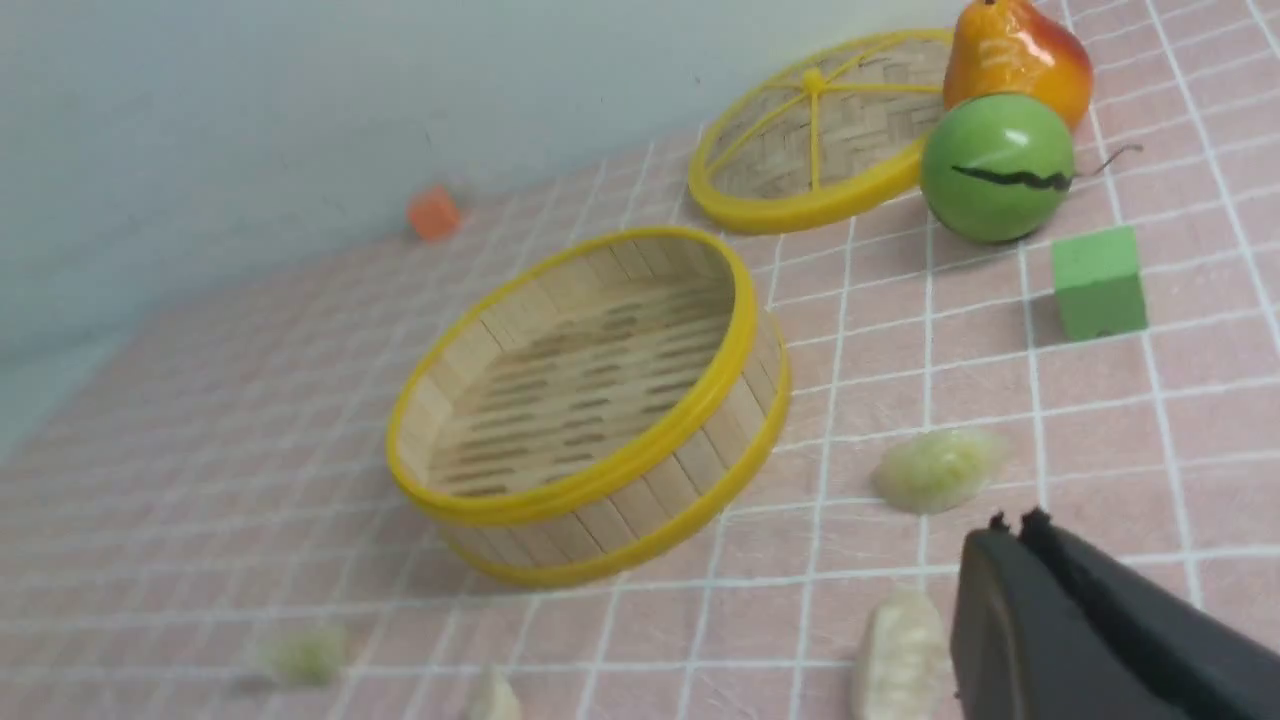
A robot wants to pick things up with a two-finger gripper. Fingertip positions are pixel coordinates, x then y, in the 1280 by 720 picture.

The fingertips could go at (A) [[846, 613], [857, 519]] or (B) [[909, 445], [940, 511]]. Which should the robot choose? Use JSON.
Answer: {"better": "B", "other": "misses"}

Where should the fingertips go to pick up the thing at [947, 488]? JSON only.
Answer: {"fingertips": [[908, 422], [961, 537]]}

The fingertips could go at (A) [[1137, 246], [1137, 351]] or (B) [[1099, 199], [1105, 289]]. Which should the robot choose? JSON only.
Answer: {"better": "A", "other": "finger_hits_object"}

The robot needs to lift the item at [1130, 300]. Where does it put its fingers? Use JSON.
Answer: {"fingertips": [[1037, 313], [1171, 289]]}

